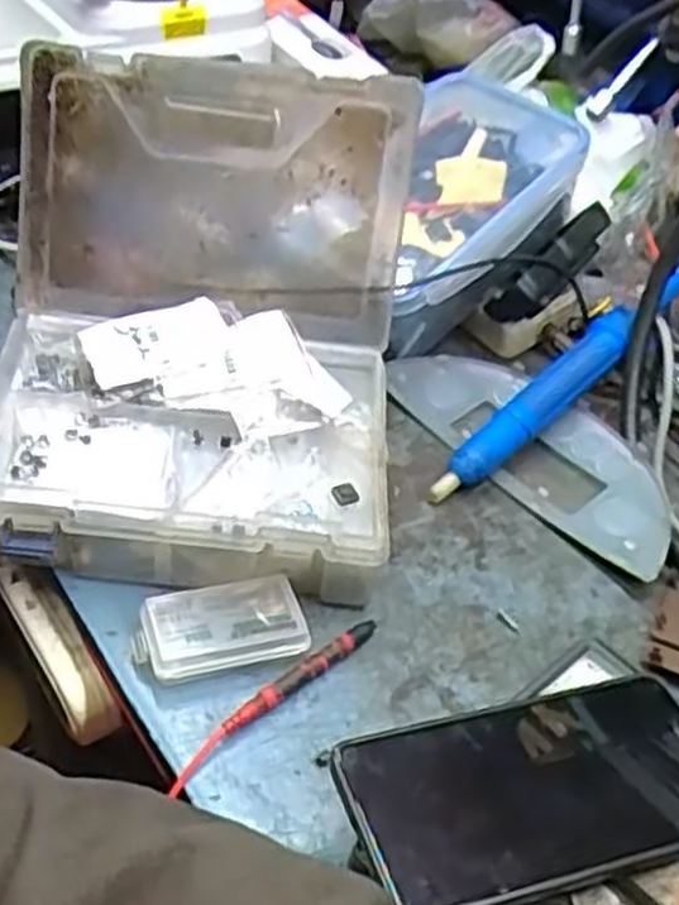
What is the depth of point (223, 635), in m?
0.479
